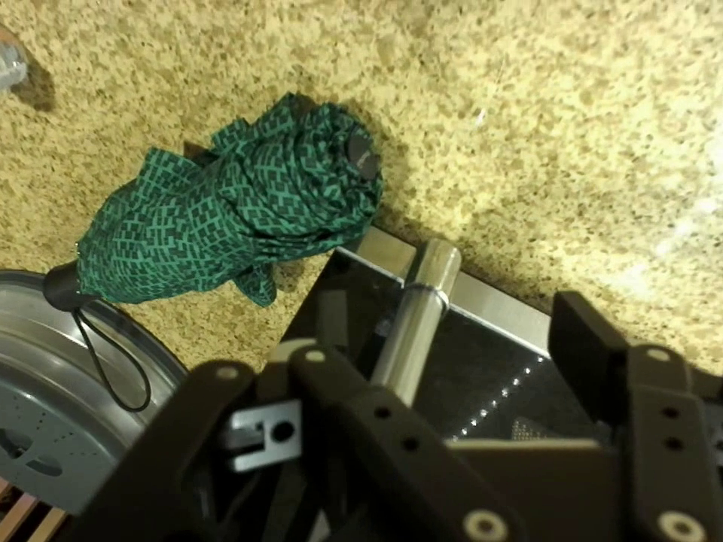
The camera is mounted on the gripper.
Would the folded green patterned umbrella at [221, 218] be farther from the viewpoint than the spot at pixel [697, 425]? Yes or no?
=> yes
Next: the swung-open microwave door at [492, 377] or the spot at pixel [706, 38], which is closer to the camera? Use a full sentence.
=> Between the swung-open microwave door at [492, 377] and the spot at pixel [706, 38], the one more in the foreground is the spot at pixel [706, 38].
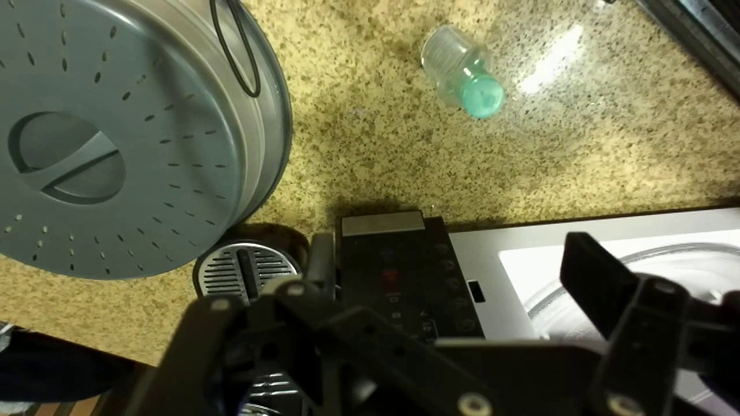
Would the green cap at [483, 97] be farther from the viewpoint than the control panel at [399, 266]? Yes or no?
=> no
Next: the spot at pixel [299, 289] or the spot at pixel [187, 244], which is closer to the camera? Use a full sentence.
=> Between the spot at pixel [299, 289] and the spot at pixel [187, 244], the one more in the foreground is the spot at pixel [299, 289].
